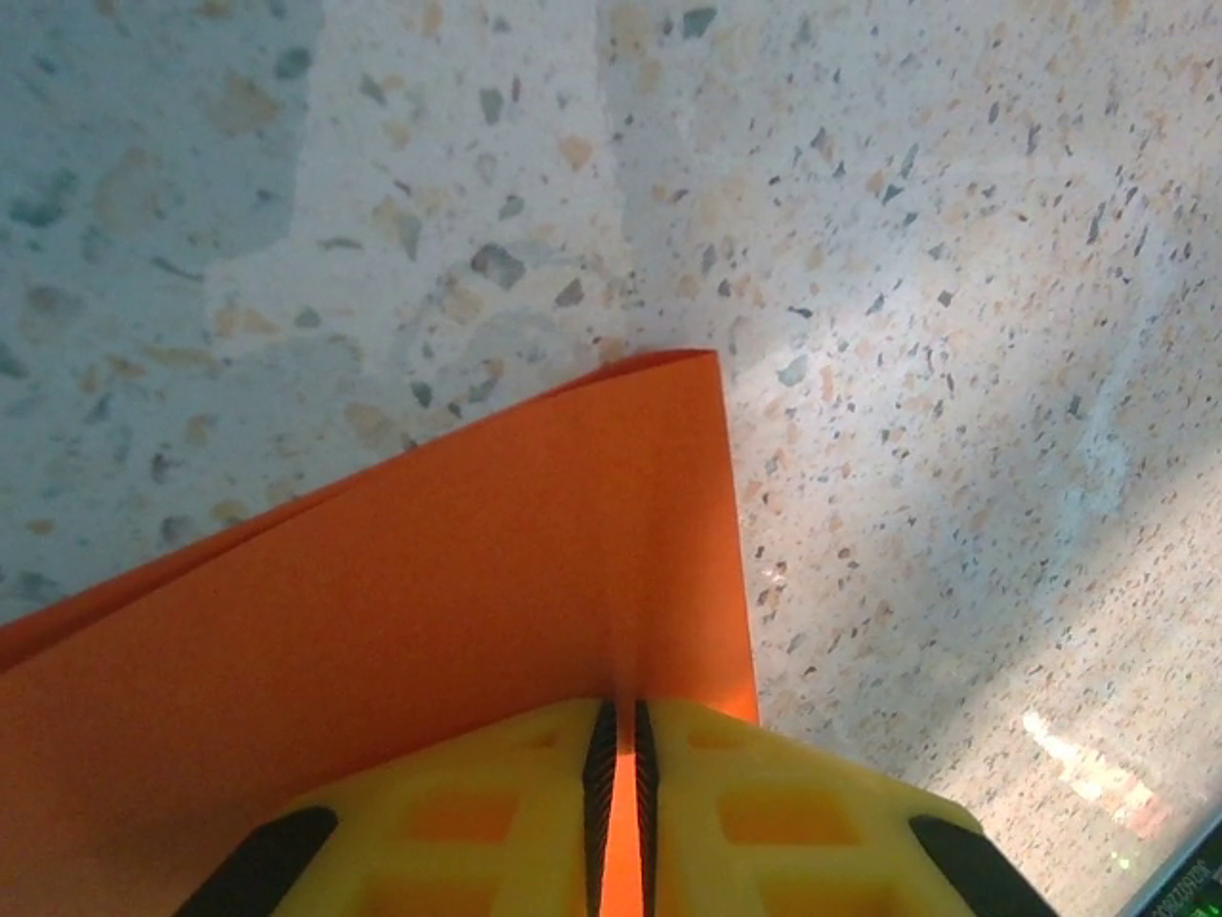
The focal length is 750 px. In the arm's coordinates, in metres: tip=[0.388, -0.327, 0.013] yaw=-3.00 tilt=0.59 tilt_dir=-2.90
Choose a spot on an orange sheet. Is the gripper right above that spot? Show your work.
Orange sheet: at (545, 554)
Going straight down, the gripper lands at: (621, 730)
Offset right in the image: about -0.010 m
Offset up in the image: about 0.029 m
Image right, in the arm's axes = (cos(yaw), sin(yaw)) = (cos(-3.00), sin(-3.00)) = (-0.990, -0.141)
Image up, in the arm's axes = (-sin(yaw), cos(yaw)) = (0.141, -0.990)
Move = offset right * image right + offset up * image up = -0.010 * (-0.990, -0.141) + 0.029 * (0.141, -0.990) = (0.014, -0.027) m
Target = tip + move = (0.388, -0.327) + (0.014, -0.027) = (0.402, -0.354) m
Length of the move = sqrt(0.014^2 + (-0.027)^2) = 0.030 m
Lined up (within 0.02 m)? 0.030 >= 0.02, so no
